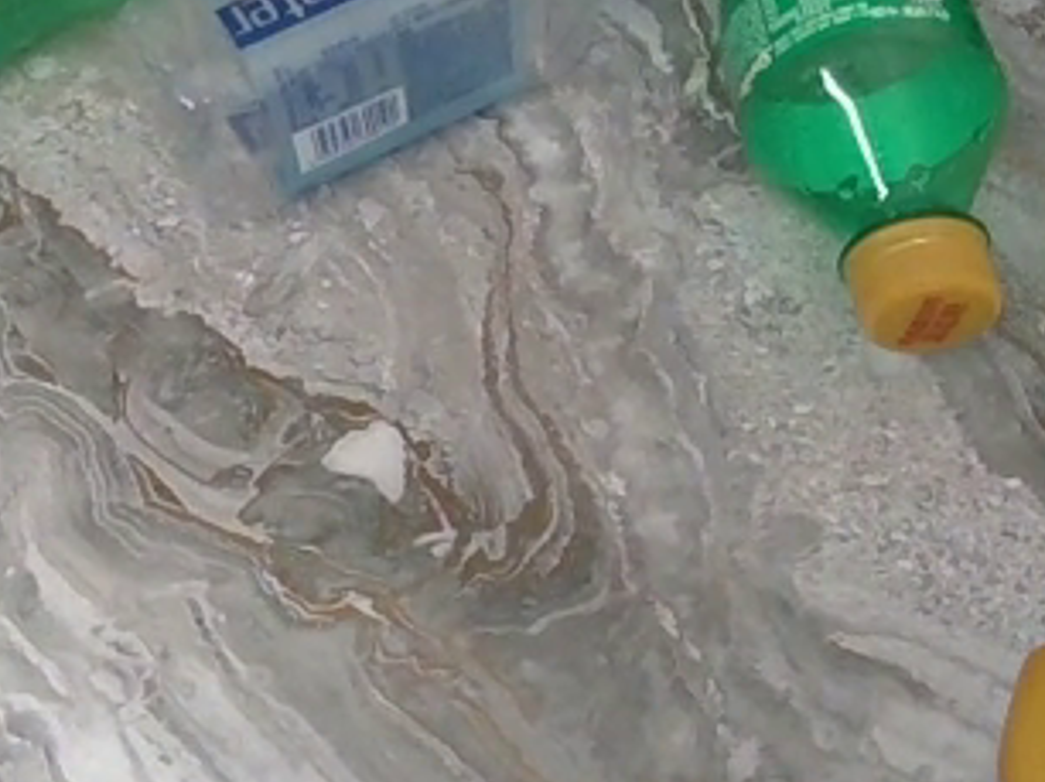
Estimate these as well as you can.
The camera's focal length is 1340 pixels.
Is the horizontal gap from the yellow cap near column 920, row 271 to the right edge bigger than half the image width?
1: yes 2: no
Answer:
2: no
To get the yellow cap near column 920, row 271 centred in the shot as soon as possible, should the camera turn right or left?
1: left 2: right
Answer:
2: right
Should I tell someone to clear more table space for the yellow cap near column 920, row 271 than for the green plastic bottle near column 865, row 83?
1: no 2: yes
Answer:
1: no
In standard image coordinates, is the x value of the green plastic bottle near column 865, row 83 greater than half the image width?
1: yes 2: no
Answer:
1: yes
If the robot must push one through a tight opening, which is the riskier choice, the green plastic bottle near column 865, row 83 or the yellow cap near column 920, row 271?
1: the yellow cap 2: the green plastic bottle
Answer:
2: the green plastic bottle
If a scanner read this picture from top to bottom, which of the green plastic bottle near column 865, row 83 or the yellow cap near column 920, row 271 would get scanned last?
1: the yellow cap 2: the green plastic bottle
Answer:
1: the yellow cap
